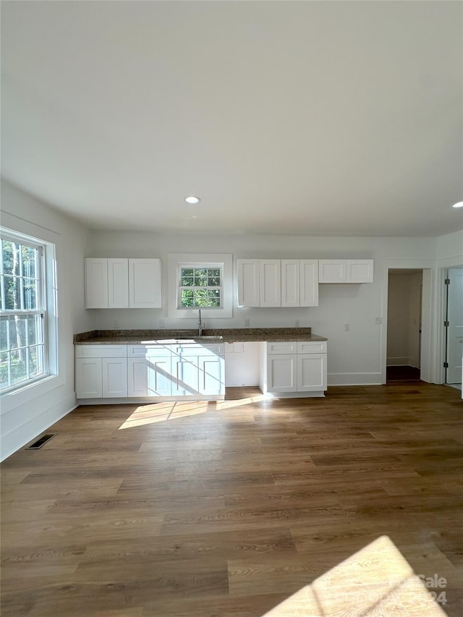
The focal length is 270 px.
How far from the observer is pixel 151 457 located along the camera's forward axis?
8.21ft

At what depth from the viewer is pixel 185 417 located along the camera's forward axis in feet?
11.1

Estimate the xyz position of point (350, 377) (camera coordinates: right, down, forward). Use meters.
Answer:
(2.10, 1.21, 4.70)

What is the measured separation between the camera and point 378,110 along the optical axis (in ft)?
5.15

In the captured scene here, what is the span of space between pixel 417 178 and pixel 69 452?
4.19 metres

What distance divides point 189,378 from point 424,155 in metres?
3.57

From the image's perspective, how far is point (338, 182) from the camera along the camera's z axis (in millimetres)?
2523

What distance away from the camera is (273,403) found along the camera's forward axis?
3.87 meters

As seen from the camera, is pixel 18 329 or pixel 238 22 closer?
pixel 238 22

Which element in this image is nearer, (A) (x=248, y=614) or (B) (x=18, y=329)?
(A) (x=248, y=614)

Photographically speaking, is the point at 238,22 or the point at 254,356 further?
the point at 254,356

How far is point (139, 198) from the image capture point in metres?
2.93

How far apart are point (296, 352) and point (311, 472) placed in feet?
6.38

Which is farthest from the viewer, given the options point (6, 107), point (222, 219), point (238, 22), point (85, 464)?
point (222, 219)

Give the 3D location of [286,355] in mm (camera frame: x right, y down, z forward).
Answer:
(827, 712, 4039)

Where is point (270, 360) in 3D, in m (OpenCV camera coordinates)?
(0.58, 0.79, 4.02)

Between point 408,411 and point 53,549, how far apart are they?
3977 mm

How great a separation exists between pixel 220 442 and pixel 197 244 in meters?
3.04

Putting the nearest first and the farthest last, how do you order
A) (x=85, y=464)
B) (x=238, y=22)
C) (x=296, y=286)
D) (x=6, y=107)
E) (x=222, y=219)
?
(x=238, y=22)
(x=6, y=107)
(x=85, y=464)
(x=222, y=219)
(x=296, y=286)

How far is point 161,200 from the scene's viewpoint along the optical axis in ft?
9.72

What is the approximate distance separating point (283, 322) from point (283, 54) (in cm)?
376

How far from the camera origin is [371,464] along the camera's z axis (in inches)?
94.0

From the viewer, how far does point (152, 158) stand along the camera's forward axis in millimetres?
2082
